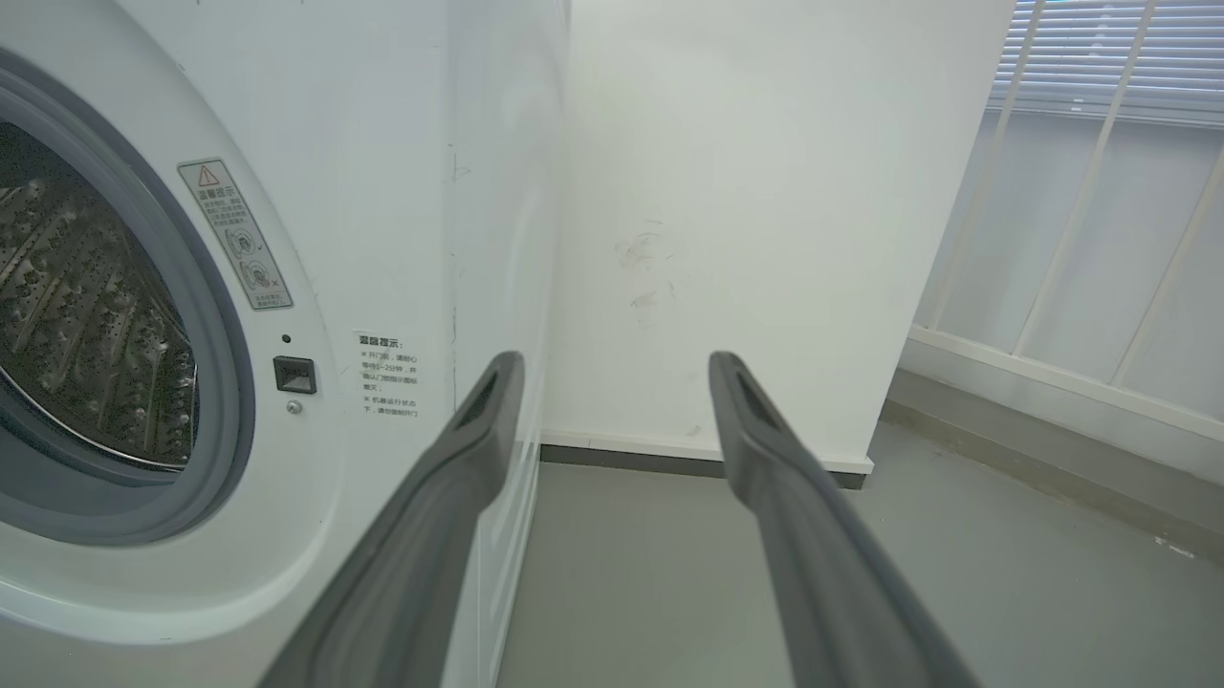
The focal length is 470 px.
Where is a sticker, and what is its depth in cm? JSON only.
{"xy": [206, 175], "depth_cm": 23.7}
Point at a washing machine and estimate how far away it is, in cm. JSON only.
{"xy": [282, 156], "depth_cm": 21.5}
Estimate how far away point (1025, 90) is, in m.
1.17
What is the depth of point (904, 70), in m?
0.75
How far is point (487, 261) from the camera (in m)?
0.30
